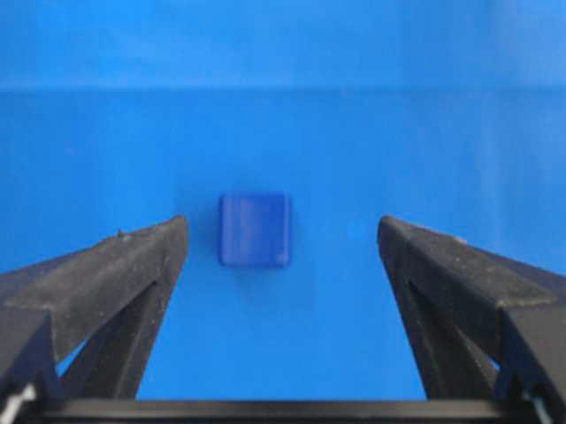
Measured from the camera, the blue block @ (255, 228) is 29 centimetres away.
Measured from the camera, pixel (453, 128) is 34 centimetres away.
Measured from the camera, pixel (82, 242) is 34 centimetres away.
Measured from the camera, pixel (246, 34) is 34 centimetres away.
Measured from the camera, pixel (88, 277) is 11 centimetres away.
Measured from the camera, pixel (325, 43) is 34 centimetres away.
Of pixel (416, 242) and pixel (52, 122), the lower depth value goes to pixel (416, 242).
